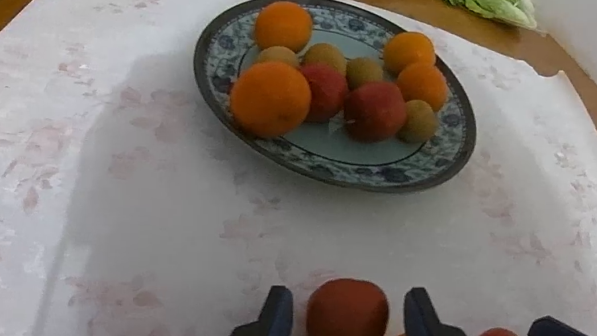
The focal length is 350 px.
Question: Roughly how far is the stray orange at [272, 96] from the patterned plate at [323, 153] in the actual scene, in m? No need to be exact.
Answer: Straight line: 0.04 m.

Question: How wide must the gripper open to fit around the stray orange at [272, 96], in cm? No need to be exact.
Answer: Approximately 4 cm.

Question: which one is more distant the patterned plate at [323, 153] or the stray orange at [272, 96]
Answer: The patterned plate, by depth.

